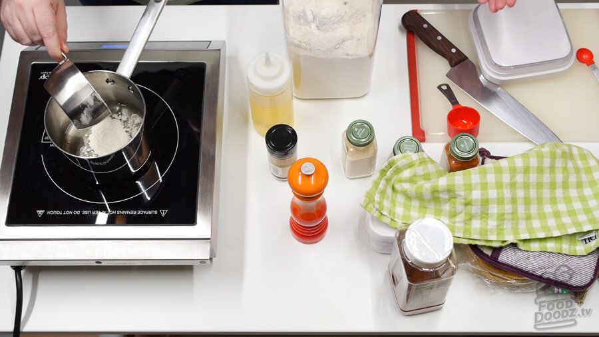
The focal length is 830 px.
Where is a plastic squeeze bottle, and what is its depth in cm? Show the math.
Position in the image: (270, 91)
Edges: (263, 136), (269, 52)
Apparent size = sqrt((269 - 263)**2 + (136 - 52)**2) = 84 px
Physical size ~ 12.1 cm
Depth = focal length * physical size / apparent size = 830 * 12.1 / 84 = 119.6 cm
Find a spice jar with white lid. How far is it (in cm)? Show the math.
Position in the image: (422, 266)
Edges: (414, 314), (430, 218)
Apparent size = sqrt((430 - 414)**2 + (314 - 218)**2) = 97 px
Physical size ~ 12.6 cm
Depth = focal length * physical size / apparent size = 830 * 12.6 / 97 = 107.8 cm
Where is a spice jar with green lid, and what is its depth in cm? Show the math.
Position in the image: (359, 149)
Edges: (358, 177), (360, 119)
Apparent size = sqrt((360 - 358)**2 + (177 - 119)**2) = 58 px
Physical size ~ 8.5 cm
Depth = focal length * physical size / apparent size = 830 * 8.5 / 58 = 121.6 cm
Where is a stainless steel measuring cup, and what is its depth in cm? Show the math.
Position in the image: (76, 95)
Edges: (54, 68), (97, 122)
Apparent size = sqrt((97 - 54)**2 + (122 - 68)**2) = 69 px
Physical size ~ 9.7 cm
Depth = focal length * physical size / apparent size = 830 * 9.7 / 69 = 116.7 cm
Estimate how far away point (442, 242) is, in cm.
104.1
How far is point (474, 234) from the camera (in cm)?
116.4
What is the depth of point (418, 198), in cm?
118.9
